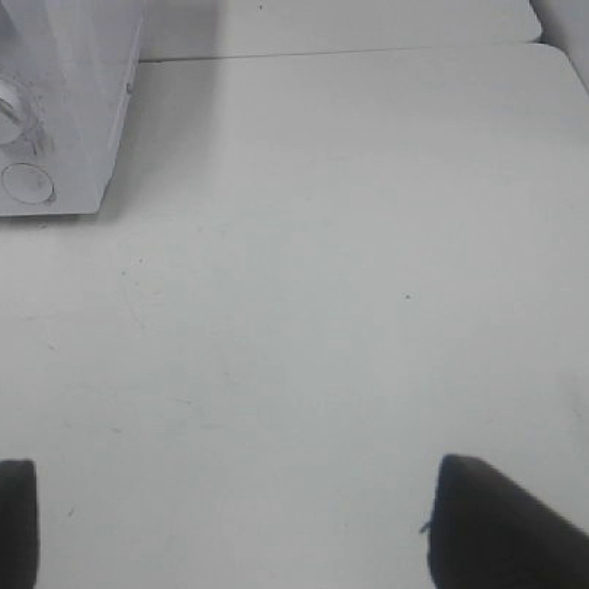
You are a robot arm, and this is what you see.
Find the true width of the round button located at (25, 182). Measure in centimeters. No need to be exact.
4 cm
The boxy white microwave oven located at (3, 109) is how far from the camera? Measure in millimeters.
452 mm
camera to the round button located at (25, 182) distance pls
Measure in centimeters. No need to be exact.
52 cm
